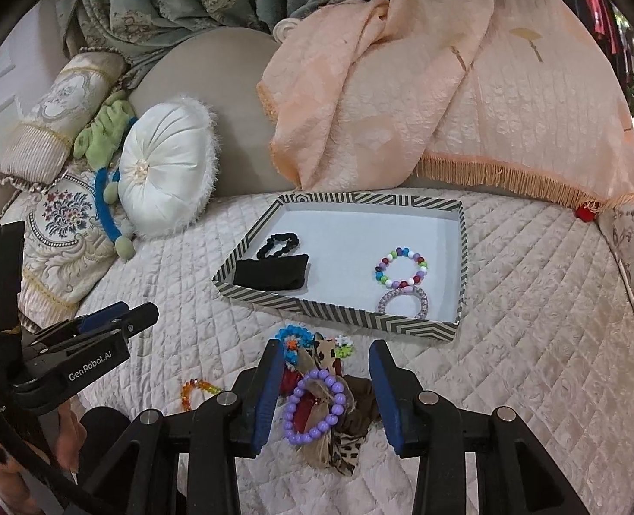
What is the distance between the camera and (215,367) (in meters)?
0.292

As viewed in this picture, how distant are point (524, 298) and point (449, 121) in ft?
1.003

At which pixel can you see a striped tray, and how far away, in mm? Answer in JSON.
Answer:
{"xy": [337, 312], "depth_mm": 286}

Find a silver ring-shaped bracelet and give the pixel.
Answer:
(404, 304)

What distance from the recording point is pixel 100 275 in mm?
585

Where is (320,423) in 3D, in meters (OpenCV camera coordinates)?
(0.002, 0.131, 0.182)

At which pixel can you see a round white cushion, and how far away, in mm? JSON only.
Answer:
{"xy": [164, 172], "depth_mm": 537}

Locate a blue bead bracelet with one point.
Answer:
(294,338)

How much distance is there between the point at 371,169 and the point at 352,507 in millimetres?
508

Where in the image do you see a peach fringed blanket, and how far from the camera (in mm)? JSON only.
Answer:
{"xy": [449, 103], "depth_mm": 354}

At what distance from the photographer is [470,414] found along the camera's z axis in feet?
0.215

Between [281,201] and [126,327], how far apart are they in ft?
1.297

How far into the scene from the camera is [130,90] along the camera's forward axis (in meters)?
0.636

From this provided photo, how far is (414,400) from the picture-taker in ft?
0.233

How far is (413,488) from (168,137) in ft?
2.451

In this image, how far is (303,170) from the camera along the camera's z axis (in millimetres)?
555

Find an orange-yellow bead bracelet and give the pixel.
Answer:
(197, 390)

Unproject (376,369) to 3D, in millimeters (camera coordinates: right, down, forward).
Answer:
(24, 45, 99)

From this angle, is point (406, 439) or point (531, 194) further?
point (531, 194)

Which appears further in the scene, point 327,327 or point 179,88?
point 179,88

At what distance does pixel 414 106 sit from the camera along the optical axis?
0.379 meters

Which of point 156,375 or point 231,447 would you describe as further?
point 156,375

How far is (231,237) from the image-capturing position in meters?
0.521
